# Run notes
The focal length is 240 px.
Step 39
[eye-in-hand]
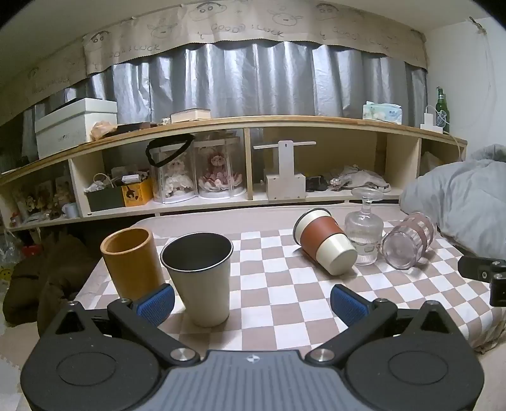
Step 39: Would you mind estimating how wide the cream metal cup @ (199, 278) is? 66 mm
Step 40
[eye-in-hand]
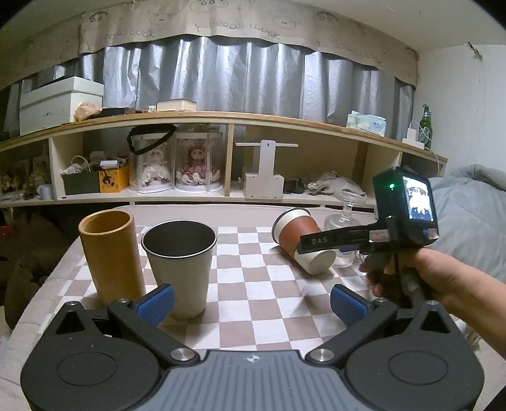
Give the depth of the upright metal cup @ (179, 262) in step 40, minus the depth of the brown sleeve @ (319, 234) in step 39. -152 mm
